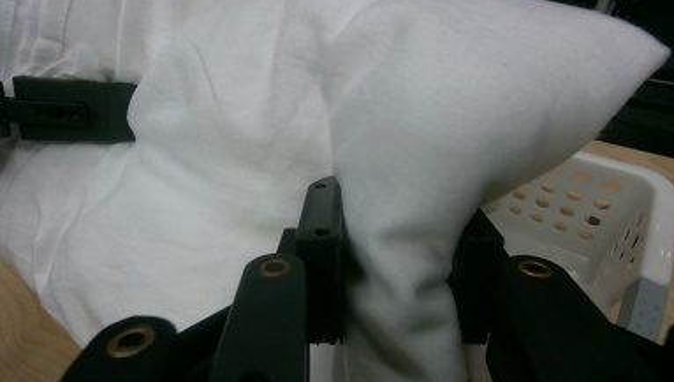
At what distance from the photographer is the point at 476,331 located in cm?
8.0

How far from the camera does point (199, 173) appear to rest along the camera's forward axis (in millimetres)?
131

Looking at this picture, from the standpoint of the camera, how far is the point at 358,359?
80mm

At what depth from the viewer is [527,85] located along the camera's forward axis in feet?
0.218

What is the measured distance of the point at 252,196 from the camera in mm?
119

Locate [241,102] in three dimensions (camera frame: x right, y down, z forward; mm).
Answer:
(-30, -28, 122)

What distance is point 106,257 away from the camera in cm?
12.6

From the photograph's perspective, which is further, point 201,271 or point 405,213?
point 201,271

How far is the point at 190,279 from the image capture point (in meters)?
0.111

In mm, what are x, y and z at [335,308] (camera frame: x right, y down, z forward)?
(0, 24, 78)

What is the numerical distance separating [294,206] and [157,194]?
0.054m

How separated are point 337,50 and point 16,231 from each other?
0.149 metres

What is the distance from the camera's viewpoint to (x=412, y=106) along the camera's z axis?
0.073 m

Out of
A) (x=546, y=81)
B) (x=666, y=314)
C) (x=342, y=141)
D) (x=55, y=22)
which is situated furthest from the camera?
(x=666, y=314)

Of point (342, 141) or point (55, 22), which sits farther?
point (55, 22)

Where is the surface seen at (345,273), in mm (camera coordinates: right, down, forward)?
(2, 18, 84)

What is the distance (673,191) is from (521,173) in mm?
174

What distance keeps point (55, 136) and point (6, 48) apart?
0.124 feet

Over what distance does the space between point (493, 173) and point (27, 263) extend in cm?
17.1

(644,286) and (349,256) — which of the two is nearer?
(349,256)

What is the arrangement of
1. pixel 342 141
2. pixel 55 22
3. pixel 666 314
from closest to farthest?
1. pixel 342 141
2. pixel 55 22
3. pixel 666 314

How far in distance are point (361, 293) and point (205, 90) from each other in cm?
9.0

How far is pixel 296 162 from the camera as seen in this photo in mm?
112
